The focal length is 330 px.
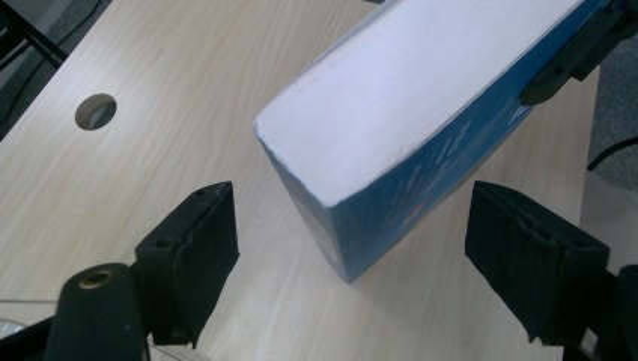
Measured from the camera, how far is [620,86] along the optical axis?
107.3 cm

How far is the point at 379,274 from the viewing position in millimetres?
290

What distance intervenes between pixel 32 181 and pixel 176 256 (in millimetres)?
397

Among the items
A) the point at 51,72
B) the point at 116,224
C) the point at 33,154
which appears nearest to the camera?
the point at 116,224

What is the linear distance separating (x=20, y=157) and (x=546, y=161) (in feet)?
1.835

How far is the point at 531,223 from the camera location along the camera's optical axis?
0.232 ft

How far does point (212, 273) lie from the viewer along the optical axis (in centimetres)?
8.2

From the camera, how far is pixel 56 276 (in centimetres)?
31.1

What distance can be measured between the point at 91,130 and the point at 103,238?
132 mm

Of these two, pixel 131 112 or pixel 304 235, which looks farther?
pixel 131 112

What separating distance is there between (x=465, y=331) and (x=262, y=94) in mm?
307

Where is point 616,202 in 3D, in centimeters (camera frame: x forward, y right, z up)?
(36.1, 33.3, -2.5)

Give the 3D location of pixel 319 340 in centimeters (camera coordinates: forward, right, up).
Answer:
(27.5, 0.2, -13.6)

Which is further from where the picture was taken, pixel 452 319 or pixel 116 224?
pixel 116 224

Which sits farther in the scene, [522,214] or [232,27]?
[232,27]

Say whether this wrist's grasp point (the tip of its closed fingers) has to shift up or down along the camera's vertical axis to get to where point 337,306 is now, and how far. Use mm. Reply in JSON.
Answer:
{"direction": "down", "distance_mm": 103}

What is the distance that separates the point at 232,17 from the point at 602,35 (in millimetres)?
392

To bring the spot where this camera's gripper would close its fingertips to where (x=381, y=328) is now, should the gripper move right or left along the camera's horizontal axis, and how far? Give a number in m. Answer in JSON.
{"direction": "right", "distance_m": 0.043}

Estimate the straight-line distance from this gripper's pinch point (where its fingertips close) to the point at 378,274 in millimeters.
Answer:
199

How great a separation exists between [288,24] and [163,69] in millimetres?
161

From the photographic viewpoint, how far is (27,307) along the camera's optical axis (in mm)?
302

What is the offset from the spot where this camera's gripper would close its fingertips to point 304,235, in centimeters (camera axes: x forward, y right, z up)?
(19.5, -2.3, -4.6)

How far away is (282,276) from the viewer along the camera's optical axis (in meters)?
0.296

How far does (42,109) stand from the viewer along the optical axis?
1.253 ft

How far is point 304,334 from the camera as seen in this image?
0.910ft

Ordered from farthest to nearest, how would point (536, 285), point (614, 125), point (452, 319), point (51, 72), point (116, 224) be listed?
point (51, 72)
point (614, 125)
point (116, 224)
point (452, 319)
point (536, 285)

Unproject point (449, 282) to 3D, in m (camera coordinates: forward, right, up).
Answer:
(0.284, 0.115, -0.089)
